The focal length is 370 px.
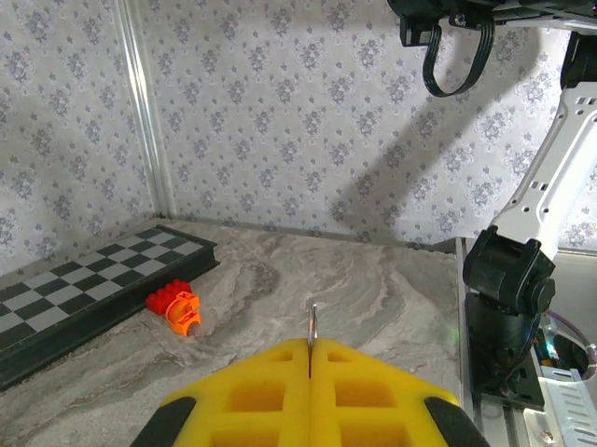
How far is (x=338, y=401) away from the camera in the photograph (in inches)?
2.77

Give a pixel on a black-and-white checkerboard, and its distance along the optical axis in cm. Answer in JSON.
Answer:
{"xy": [84, 289], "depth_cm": 55.1}

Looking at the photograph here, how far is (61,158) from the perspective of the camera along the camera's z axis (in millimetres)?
714

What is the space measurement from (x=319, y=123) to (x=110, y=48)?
49.0 centimetres

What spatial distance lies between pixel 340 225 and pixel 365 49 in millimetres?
368

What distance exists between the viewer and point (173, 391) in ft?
1.374

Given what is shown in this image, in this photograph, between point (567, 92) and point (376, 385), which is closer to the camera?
point (376, 385)

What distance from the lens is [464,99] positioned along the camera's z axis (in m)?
0.658

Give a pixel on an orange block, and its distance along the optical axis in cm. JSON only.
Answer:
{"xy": [173, 306], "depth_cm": 54.4}

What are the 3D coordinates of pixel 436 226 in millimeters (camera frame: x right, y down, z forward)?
(278, 5, 763)

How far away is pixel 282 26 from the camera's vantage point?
71.9 cm

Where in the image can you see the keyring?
(312,324)

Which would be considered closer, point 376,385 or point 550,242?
point 376,385

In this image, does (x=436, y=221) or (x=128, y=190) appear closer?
(x=436, y=221)

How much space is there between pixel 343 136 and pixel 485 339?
1.554 feet

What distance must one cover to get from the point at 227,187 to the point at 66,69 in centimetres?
40.1

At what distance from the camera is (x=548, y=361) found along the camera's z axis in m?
0.442

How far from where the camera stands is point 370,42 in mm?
676

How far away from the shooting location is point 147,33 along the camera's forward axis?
2.687 feet

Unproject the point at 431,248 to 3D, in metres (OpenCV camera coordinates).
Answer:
(0.275, 0.051, 0.784)
